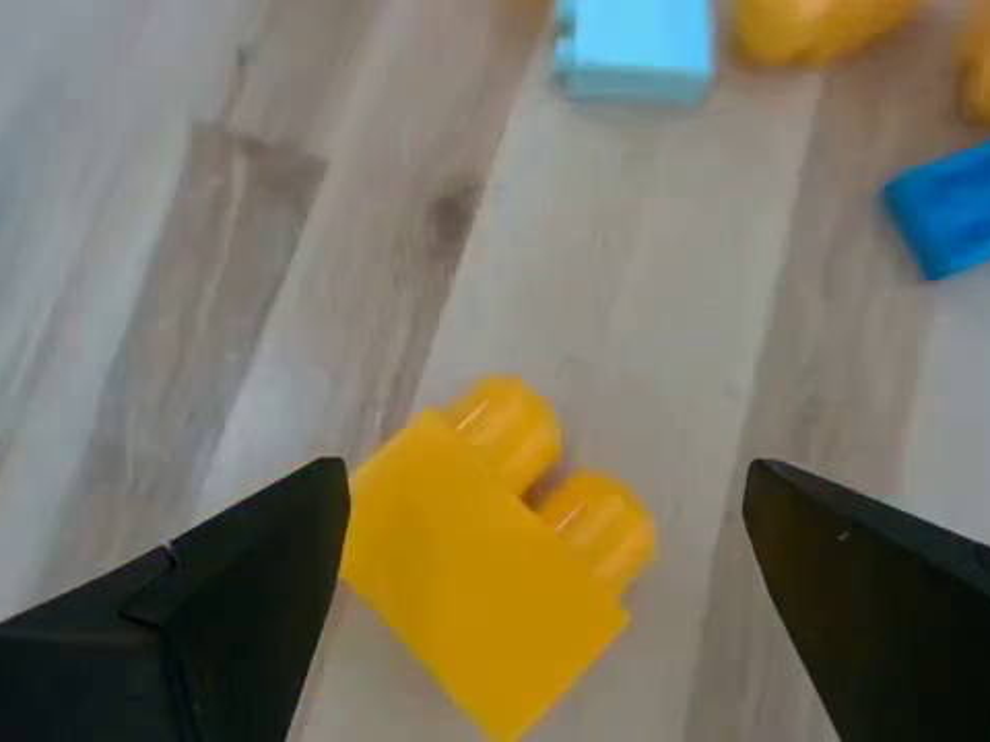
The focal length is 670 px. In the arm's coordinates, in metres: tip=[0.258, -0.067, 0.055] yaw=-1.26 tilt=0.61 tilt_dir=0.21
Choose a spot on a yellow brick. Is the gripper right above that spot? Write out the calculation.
Yellow brick: pixel (493, 547)
Spot straight below the gripper: (529, 507)
Offset right in the image ≈ -0.007 m
Offset up in the image ≈ -0.008 m
Image right, in the arm's axes = (cos(yaw), sin(yaw)) = (cos(-1.26), sin(-1.26)) = (0.306, -0.952)
Image up, in the arm's axes = (-sin(yaw), cos(yaw)) = (0.952, 0.306)
Move = offset right × image right + offset up × image up = -0.007 × (0.306, -0.952) + (-0.008) × (0.952, 0.306) = (-0.010, 0.004) m
Target = tip + move = (0.258, -0.067) + (-0.010, 0.004) = (0.248, -0.063) m
Distance to move = √((-0.010)² + 0.004²) = 0.011 m
Lined up (within 0.02 m)? 0.011 < 0.02, so yes
